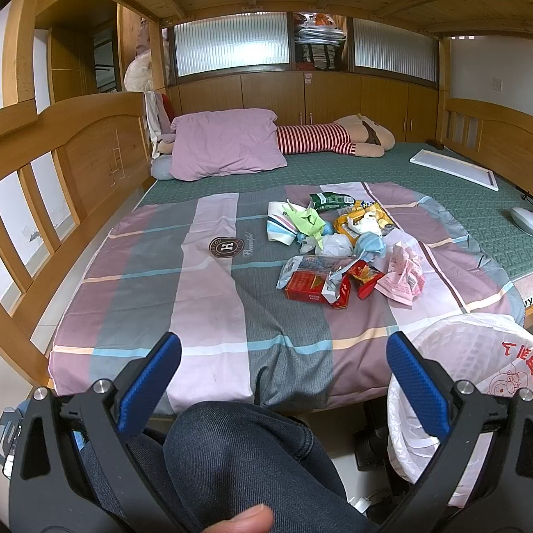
The pink pillow or the checked bedsheet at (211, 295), which one's closer?

The closer one is the checked bedsheet.

Please work out how wide the striped paper cup is.

Maybe 5.7 cm.

Which of these is closer to the viewer: the striped paper cup or the blue face mask?

Going with the blue face mask.

Find the distance between the crumpled pink wrapper and the camera.

About 40.4 cm from the camera.

how far the striped plush toy at (334, 137) from the green snack packet at (332, 201)

Approximately 73.1 cm.

